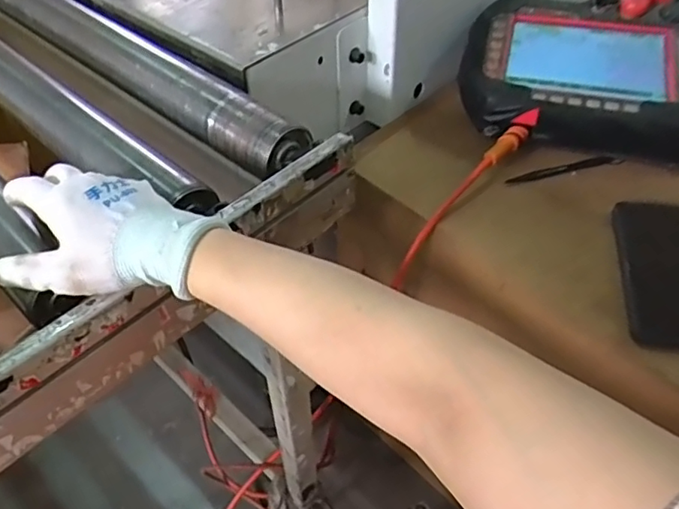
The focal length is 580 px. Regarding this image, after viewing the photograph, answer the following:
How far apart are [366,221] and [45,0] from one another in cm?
48.0

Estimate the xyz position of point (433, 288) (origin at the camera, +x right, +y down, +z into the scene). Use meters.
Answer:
(0.104, 0.039, 0.655)

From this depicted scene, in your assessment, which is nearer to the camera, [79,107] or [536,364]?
[536,364]

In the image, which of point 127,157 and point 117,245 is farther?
point 127,157

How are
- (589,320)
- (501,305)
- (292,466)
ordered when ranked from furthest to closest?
(292,466)
(501,305)
(589,320)

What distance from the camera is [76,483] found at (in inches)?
39.16

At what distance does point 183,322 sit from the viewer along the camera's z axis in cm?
44.4

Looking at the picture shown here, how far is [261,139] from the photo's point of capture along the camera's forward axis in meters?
0.50

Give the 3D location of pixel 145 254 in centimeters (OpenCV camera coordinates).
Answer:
(-12.0, 0.0, 35.2)

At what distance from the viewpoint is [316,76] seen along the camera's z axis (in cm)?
65.8

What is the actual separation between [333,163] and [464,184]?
0.606 feet

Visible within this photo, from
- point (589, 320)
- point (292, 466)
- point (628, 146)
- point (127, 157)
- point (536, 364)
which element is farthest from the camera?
point (292, 466)

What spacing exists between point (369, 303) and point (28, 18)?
0.63 metres

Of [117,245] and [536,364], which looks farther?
[117,245]

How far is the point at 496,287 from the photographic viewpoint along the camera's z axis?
58.6 centimetres

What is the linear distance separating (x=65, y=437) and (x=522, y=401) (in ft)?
3.35

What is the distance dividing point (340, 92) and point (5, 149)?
0.73m

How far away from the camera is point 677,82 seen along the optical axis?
2.205 ft

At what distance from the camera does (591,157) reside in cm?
66.9

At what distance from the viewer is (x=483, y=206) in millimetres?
597

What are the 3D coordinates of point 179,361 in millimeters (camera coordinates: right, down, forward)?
(-287, 193, 1015)

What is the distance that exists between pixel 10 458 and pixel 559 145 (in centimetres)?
61.0

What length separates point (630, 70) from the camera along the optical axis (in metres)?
0.69
